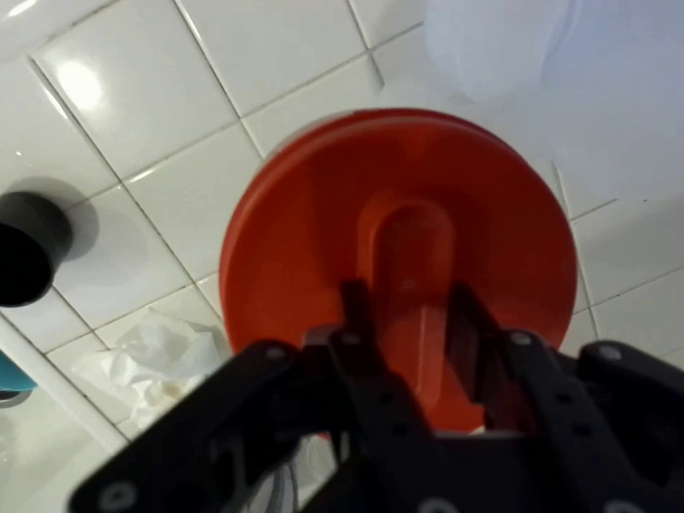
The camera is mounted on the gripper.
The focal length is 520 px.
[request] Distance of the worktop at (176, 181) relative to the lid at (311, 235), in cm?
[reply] 29.7 cm
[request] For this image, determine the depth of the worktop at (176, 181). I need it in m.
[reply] 0.426 m
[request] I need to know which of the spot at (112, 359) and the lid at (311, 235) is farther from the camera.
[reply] The spot at (112, 359)
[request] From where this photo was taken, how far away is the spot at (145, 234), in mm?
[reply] 444 mm
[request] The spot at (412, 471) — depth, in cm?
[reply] 7.7 cm
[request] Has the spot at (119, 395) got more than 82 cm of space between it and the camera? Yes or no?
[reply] No
